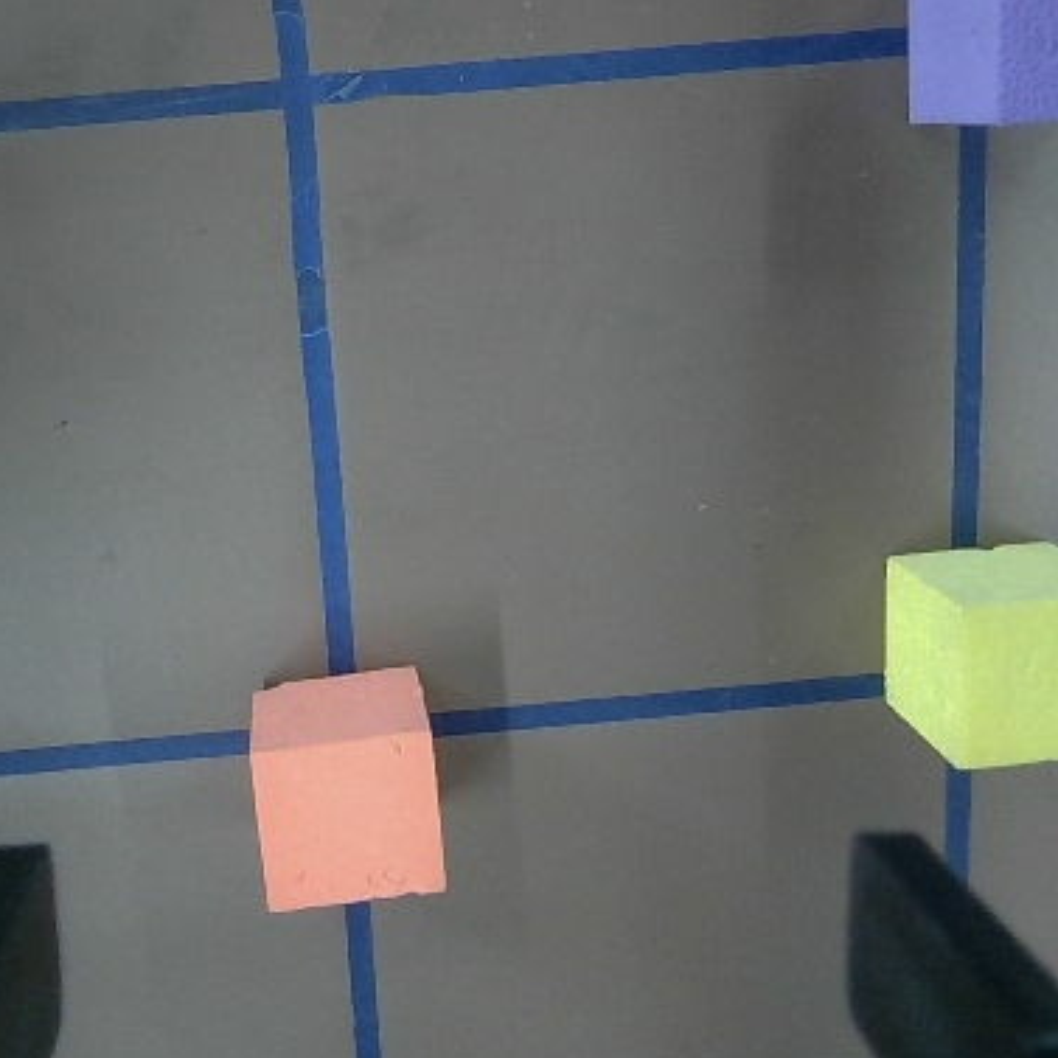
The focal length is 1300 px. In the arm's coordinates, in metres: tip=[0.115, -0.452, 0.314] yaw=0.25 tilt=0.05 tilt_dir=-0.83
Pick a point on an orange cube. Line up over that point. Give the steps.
Orange cube: at (338, 747)
Going straight down, the gripper lands at: (364, 440)
Error right in the image ≈ -0.012 m
Error up in the image ≈ -0.094 m
Image right, in the arm's axes = (cos(yaw), sin(yaw)) = (cos(0.25), sin(0.25)) = (0.969, 0.247)
Image up, in the arm's axes = (-sin(yaw), cos(yaw)) = (-0.247, 0.969)
Move = error right * image right + error up * image up = -0.012 * (0.969, 0.247) + (-0.094) * (-0.247, 0.969) = (0.012, -0.094) m
Goal = tip + move = (0.115, -0.452) + (0.012, -0.094) = (0.127, -0.546) m
Distance to move = sqrt(0.012^2 + (-0.094)^2) = 0.095 m
Lined up before the move (within 0.02 m)? 0.095 >= 0.02, so no
